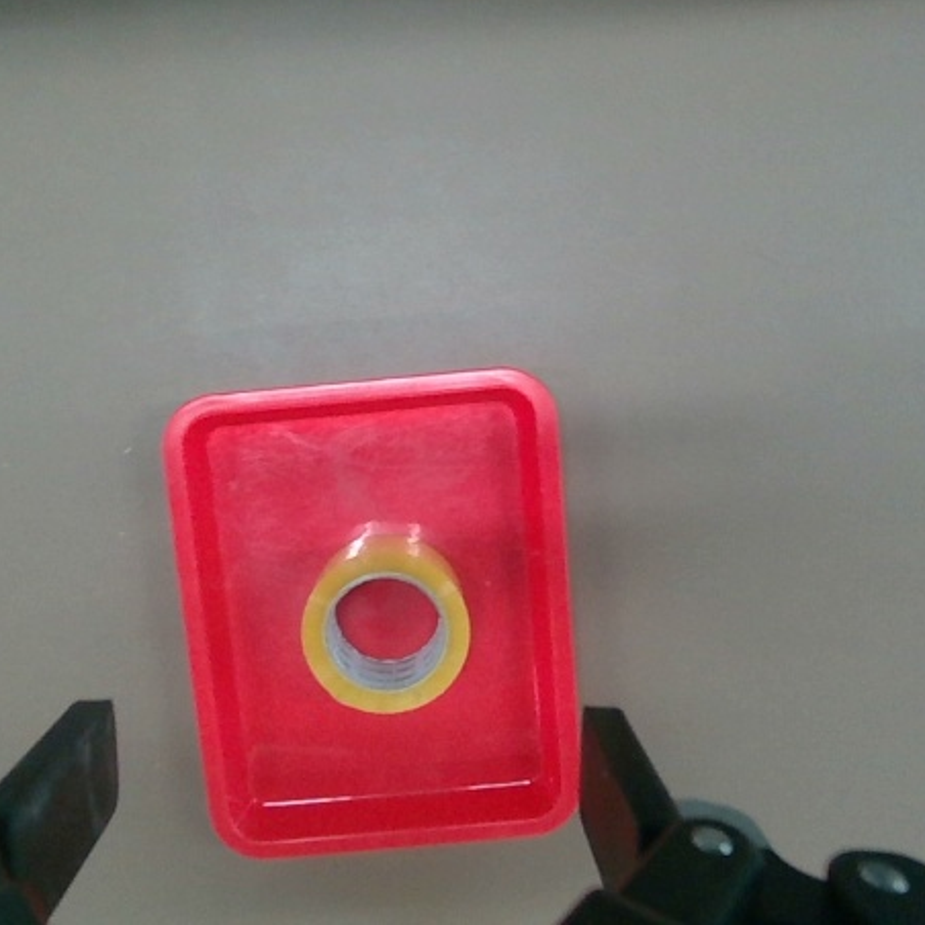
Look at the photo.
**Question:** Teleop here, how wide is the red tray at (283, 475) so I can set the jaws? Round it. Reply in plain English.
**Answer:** I'd say 0.26 m.

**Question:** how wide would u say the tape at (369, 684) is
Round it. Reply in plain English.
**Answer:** Something like 0.11 m.

